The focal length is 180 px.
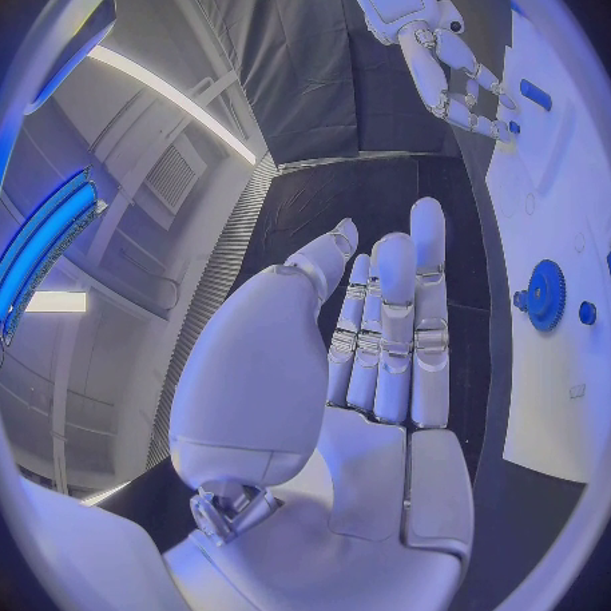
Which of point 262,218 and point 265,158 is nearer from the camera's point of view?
point 262,218

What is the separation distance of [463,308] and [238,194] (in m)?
1.589

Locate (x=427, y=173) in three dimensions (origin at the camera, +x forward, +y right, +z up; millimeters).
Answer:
(781, 687, 601)

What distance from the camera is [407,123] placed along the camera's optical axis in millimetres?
745

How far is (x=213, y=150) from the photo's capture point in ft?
4.783

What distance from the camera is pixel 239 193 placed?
1318 mm

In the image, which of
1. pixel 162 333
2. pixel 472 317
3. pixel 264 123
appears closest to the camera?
pixel 472 317

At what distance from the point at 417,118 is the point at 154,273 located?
6.692 feet

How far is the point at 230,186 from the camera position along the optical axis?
56.61 inches

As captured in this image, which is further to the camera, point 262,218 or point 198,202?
point 198,202

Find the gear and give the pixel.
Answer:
(542, 296)

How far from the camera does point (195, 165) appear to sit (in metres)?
1.329

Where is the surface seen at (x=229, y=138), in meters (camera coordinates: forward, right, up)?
(1.217, -0.659, 1.136)

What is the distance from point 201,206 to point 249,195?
1.854ft

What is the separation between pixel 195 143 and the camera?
50.89 inches

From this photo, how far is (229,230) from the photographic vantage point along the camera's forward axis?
47.20 inches

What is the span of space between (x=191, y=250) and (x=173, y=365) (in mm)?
771

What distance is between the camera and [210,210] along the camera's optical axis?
1415 mm
